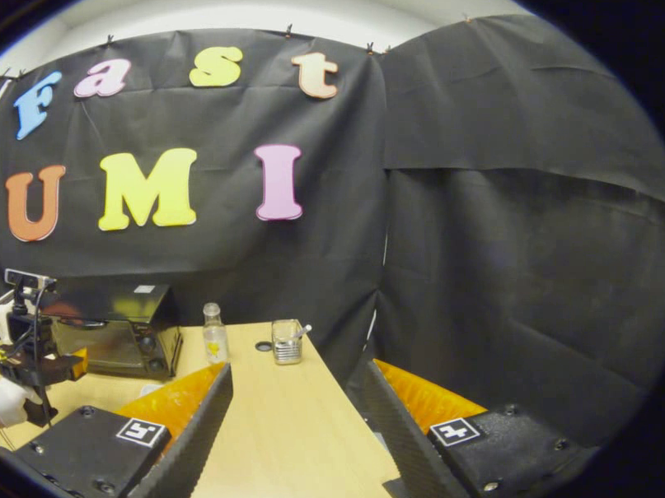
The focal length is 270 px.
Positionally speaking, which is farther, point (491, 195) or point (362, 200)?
point (362, 200)

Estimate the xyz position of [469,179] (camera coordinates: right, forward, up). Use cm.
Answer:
(39.0, 64.8, 22.5)

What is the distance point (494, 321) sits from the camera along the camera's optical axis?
23.40 inches

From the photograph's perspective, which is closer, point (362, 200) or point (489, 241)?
point (489, 241)

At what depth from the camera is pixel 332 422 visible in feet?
1.41

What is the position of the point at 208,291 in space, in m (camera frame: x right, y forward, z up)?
(-0.430, 0.837, -0.168)

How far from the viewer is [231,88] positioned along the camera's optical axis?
0.72 m

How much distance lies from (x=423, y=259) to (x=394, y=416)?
32.07 inches

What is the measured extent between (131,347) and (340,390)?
50.6 centimetres

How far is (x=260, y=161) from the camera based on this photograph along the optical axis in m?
0.83

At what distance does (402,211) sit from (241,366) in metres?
0.79

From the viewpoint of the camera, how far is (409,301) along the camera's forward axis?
916 mm

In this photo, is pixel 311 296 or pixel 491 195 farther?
pixel 311 296

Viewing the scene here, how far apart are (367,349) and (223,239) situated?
0.83 meters

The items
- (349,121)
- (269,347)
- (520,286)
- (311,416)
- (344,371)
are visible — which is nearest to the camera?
(311,416)

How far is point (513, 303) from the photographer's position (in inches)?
21.50

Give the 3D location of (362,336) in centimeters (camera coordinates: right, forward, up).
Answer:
(14.7, 112.6, -44.2)

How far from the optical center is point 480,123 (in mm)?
567

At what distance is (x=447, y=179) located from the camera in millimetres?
725

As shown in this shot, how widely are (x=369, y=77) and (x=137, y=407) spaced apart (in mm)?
1277

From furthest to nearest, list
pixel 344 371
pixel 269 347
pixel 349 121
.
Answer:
pixel 344 371
pixel 349 121
pixel 269 347

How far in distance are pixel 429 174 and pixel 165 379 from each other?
101.6 cm

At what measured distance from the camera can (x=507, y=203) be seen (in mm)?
554
